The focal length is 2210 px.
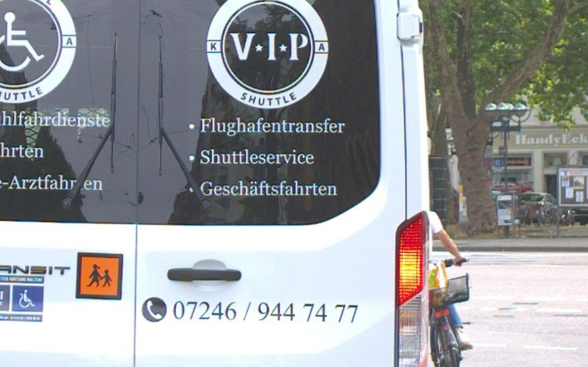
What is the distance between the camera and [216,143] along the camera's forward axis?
7.02 m

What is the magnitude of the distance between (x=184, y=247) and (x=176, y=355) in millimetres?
346

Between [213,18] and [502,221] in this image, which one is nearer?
[213,18]

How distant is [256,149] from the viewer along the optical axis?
7.10 metres

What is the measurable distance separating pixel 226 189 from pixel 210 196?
0.10 meters

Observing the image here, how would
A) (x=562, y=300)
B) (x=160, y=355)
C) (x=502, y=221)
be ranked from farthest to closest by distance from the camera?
(x=502, y=221)
(x=562, y=300)
(x=160, y=355)

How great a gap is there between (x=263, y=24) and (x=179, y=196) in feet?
2.02

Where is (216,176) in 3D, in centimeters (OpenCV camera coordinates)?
(-25, -2, 704)

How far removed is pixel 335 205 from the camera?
712 cm

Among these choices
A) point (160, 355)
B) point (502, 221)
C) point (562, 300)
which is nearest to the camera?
point (160, 355)

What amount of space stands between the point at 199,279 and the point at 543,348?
597 inches

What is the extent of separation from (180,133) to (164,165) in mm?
115

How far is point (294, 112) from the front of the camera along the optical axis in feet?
23.5

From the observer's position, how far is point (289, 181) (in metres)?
7.19

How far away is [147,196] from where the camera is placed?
7.10 metres

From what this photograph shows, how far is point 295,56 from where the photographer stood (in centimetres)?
717

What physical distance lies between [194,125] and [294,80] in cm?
35

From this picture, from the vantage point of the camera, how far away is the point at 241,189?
7140 mm

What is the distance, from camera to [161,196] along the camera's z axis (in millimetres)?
7055

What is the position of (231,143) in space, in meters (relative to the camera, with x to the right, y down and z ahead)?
(-0.20, -0.13, 7.12)

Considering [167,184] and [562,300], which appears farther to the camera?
[562,300]

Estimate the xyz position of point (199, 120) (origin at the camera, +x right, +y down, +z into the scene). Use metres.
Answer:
(-0.30, -0.20, 7.08)

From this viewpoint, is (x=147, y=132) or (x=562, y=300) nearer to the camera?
(x=147, y=132)
